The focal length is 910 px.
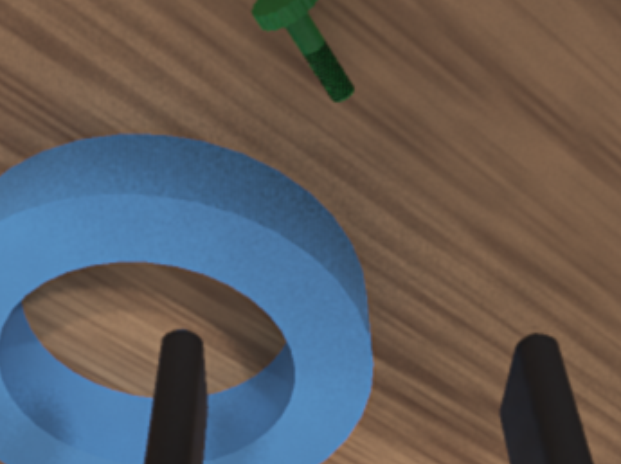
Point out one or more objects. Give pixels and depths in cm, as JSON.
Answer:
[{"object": "bolt", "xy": [308, 36], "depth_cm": 19.0}]

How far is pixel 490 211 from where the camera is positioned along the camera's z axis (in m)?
0.23

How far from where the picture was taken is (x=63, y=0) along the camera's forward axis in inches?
7.63

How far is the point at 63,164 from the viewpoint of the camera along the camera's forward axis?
21.0 centimetres

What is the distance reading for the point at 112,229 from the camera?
204 mm

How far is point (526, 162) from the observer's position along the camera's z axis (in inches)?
8.79

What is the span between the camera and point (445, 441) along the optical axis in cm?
29.0

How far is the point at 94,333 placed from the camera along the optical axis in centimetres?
25.9
